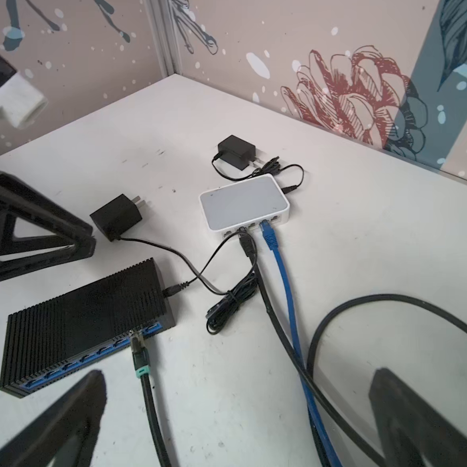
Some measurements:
In image pixels, stepping by dx = x of the black adapter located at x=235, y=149 minus x of the plug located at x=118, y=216 moves you which way, left or right?
right

Sliding the black adapter away from the plug? Push it left or right, as the camera sees it?
right

